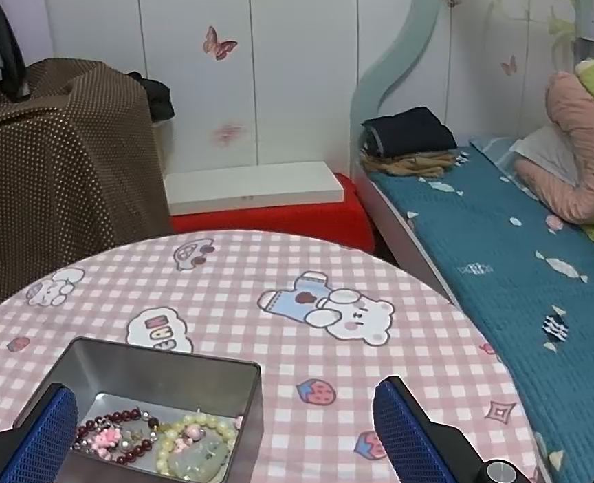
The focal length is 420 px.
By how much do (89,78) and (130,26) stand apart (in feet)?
1.788

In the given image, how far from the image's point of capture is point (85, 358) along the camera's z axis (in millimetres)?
286

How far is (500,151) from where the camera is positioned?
1614 millimetres

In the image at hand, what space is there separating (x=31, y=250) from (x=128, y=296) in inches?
24.83

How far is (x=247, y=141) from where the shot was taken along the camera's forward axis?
1645 millimetres

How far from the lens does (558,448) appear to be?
21.67 inches

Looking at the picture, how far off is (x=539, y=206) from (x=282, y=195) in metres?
0.919

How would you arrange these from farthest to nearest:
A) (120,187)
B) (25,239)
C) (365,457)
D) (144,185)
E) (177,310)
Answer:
(144,185), (120,187), (25,239), (177,310), (365,457)

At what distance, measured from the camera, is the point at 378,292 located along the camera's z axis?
44.4 centimetres

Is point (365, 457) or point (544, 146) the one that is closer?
point (365, 457)

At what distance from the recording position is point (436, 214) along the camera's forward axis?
123.9 centimetres

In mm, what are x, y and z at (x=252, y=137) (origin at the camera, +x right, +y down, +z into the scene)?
(-165, -411, 1638)

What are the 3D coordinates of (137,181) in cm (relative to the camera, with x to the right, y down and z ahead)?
(-43.9, -17.2, 111.8)

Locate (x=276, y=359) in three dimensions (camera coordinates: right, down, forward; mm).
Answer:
(-17, 102, 359)

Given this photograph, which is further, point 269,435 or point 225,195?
point 225,195

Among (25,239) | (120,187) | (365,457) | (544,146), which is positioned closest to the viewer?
(365,457)

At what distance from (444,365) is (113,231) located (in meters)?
0.775

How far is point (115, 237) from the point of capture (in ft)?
2.938

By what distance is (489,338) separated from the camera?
0.790 metres

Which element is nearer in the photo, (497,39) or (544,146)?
(544,146)

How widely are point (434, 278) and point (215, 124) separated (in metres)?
1.011

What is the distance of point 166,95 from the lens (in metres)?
1.399

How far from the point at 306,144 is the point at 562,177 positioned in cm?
99.5
